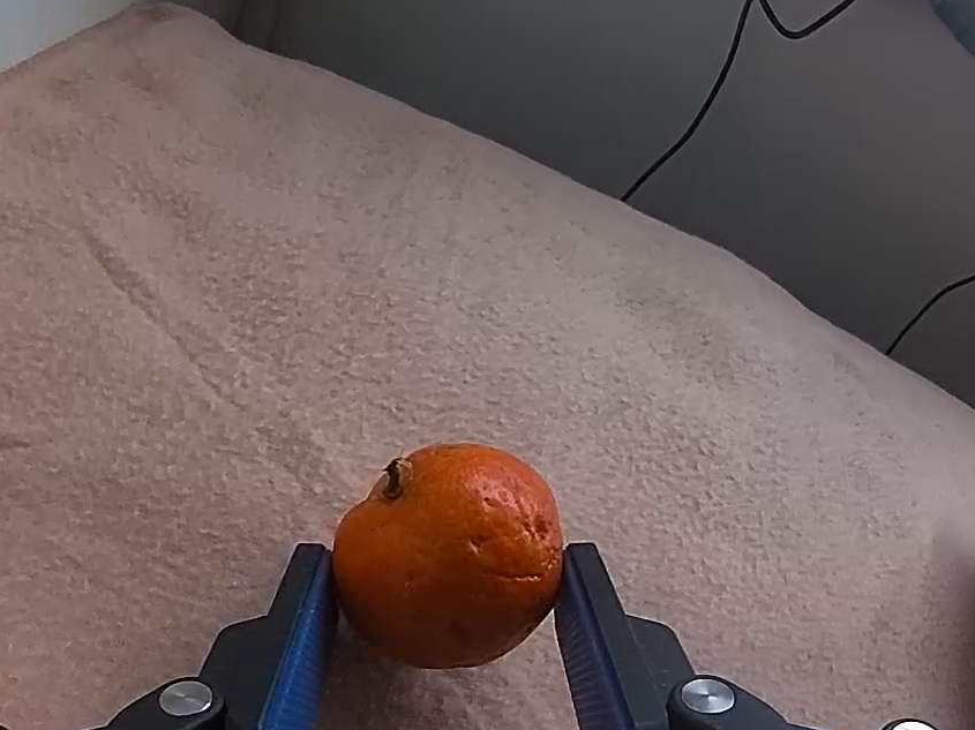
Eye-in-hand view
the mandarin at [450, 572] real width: 3.8 centimeters.
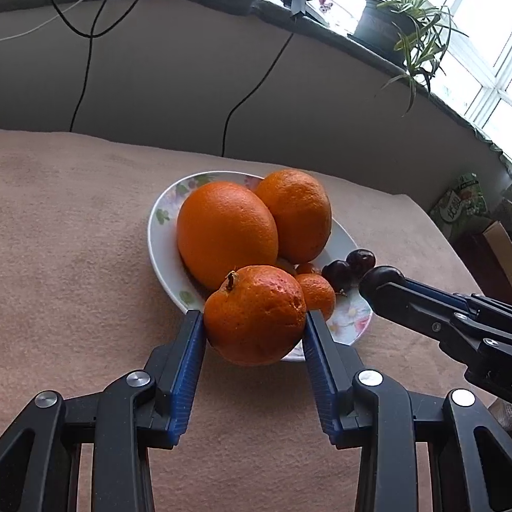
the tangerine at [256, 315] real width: 3.8 centimeters.
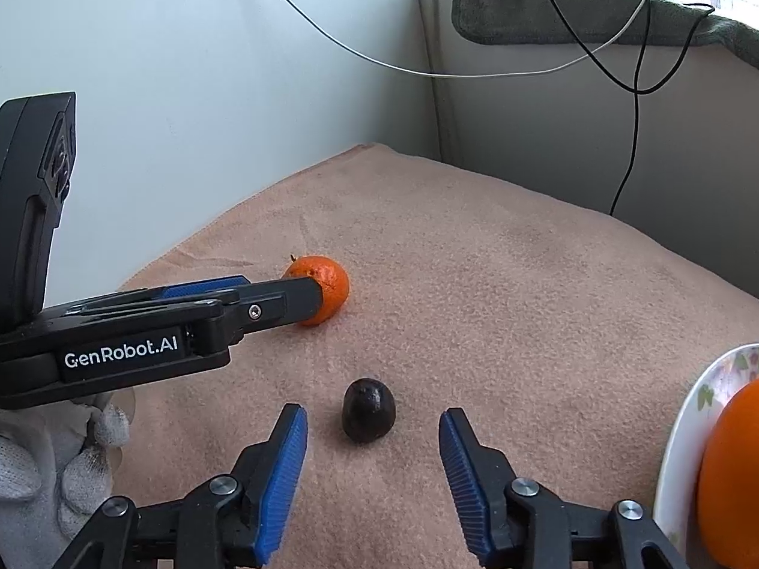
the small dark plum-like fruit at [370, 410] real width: 2.3 centimeters.
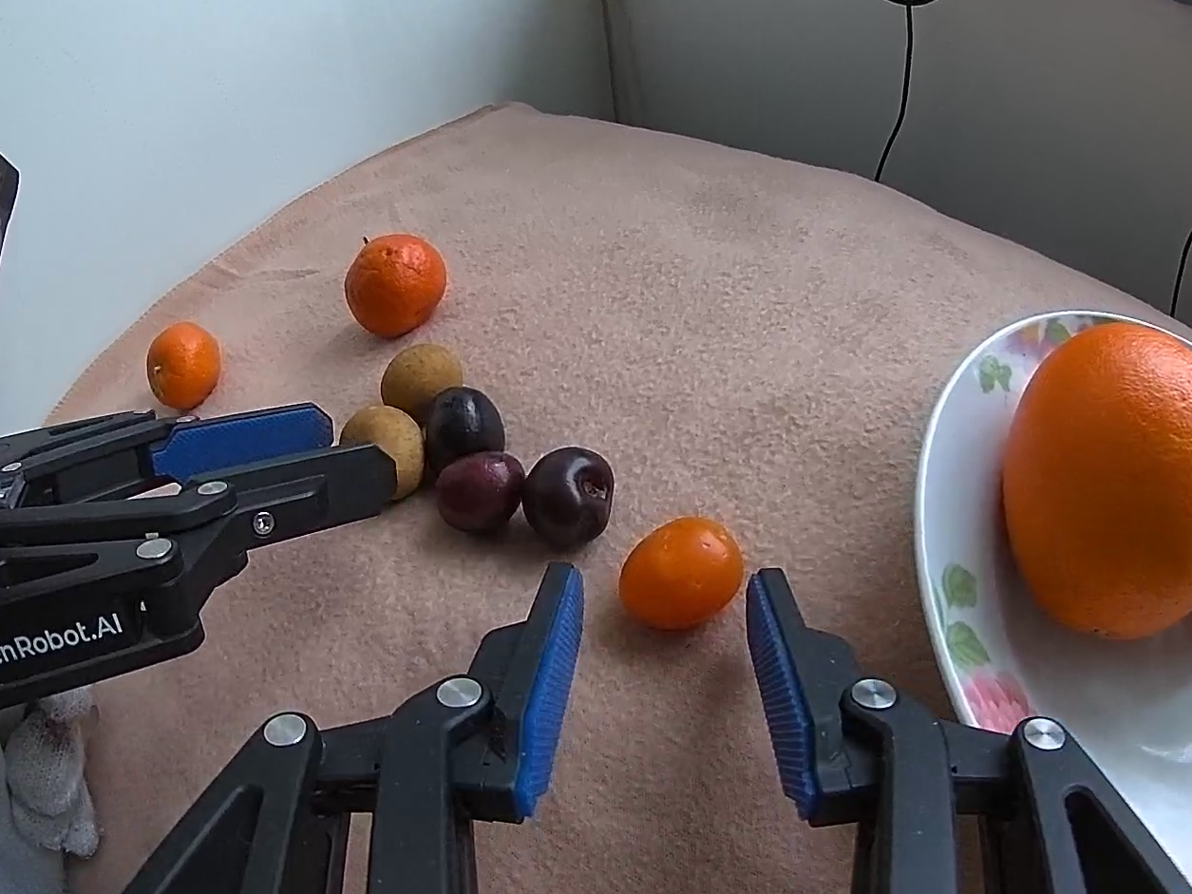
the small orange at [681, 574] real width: 2.9 centimeters.
